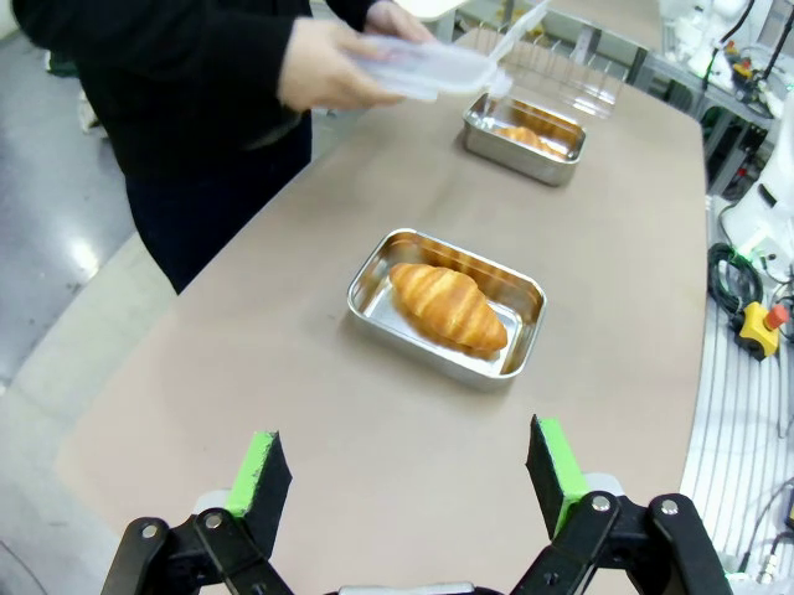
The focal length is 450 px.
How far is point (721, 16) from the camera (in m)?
1.196
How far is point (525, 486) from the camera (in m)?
0.392
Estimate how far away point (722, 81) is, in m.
1.320
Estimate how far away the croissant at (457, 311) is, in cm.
47.6
